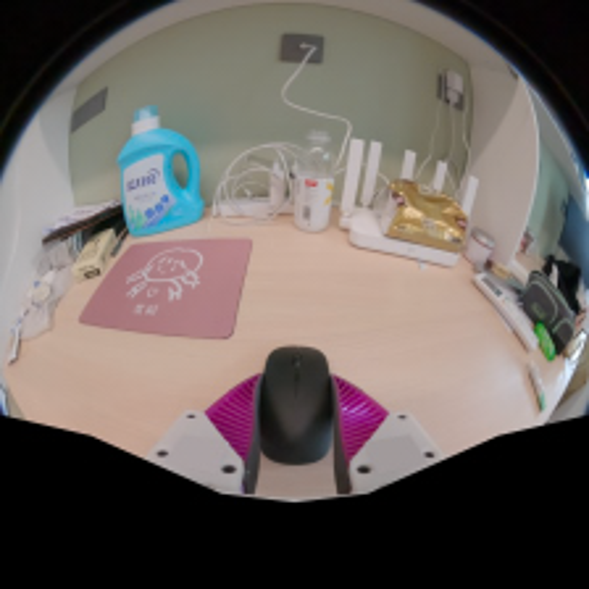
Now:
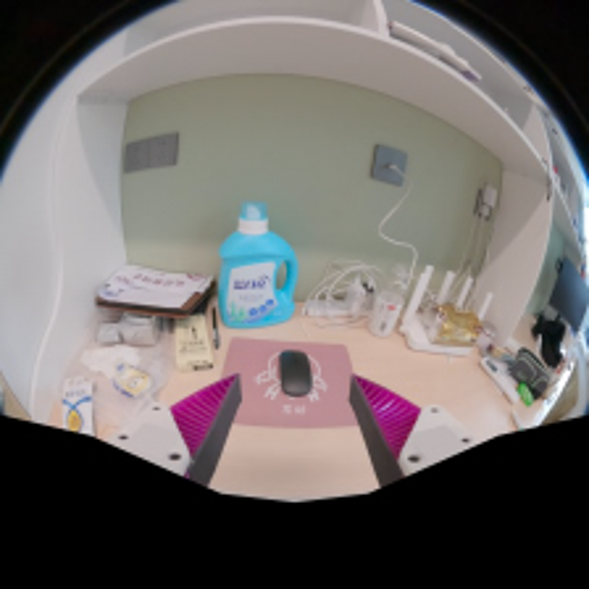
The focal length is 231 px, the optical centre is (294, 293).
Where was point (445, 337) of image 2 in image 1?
[408, 229]
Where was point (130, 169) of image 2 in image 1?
[75, 128]
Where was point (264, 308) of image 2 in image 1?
[160, 208]
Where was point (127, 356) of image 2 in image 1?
[47, 277]
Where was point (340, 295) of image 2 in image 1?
[264, 192]
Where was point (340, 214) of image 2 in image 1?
[249, 100]
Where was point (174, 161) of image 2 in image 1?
[104, 107]
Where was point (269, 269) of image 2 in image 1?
[157, 161]
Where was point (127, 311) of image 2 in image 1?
[54, 238]
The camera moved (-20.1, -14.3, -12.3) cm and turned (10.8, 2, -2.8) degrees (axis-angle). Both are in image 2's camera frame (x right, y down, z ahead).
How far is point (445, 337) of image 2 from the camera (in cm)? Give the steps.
Match in image 1: (408, 229)
Lens distortion: too large to triangulate
Depth ~ 47.9 cm
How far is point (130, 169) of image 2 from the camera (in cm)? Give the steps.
Match in image 1: (75, 128)
Lens distortion: too large to triangulate
Depth ~ 41.8 cm
